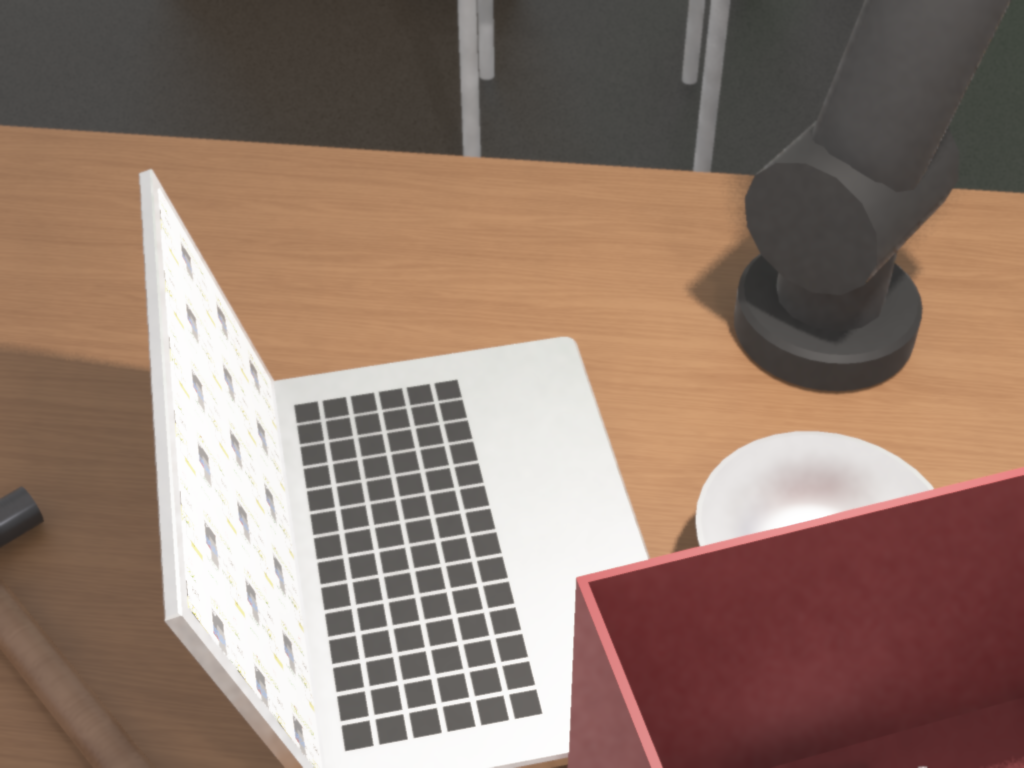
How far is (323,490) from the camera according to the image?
3.050 feet

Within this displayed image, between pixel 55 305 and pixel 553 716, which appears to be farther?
pixel 55 305

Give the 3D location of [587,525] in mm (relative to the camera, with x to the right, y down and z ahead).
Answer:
(47, 88, 910)

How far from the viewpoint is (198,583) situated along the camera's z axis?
0.678m

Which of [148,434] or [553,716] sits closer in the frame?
[553,716]

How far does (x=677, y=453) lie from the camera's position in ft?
3.169

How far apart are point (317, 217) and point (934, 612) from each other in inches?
23.28

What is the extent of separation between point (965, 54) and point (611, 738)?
1.442 feet

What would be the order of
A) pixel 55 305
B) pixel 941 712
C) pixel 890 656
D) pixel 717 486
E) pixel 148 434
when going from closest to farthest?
pixel 890 656, pixel 941 712, pixel 717 486, pixel 148 434, pixel 55 305

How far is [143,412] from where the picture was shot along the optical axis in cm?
99.4

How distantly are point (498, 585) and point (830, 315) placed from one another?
29.7 centimetres

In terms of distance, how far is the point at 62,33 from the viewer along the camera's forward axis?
286.9 centimetres

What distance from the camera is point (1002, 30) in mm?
2856

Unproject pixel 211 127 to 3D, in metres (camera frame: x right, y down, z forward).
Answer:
(-0.544, -0.464, 2.657)

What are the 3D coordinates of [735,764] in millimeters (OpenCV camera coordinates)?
(120, 204, 789)

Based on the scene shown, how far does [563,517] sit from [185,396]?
0.264 metres

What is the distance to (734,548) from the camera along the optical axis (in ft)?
2.098

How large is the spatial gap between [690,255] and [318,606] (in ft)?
1.340

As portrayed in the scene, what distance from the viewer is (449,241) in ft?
3.652

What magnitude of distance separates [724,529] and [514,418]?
0.163 metres

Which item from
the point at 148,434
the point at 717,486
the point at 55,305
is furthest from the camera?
the point at 55,305

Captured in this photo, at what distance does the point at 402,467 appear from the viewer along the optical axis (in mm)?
942
